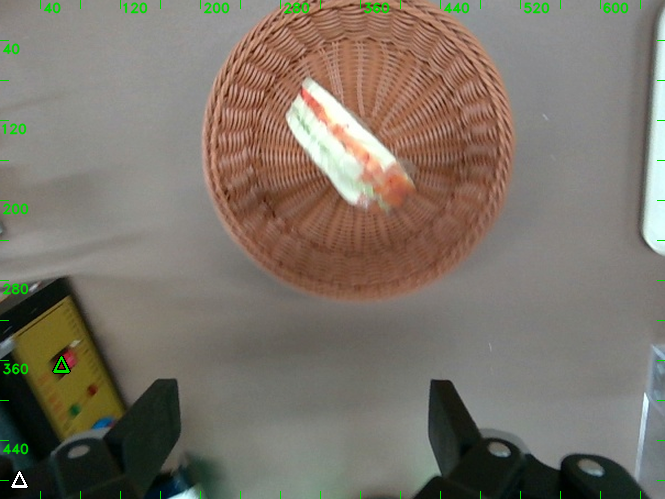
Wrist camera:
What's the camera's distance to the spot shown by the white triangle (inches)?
Around 4.0 in.
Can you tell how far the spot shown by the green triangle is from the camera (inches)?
19.1 in or so.
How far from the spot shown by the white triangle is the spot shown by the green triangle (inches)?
Looks like 17.9 in.
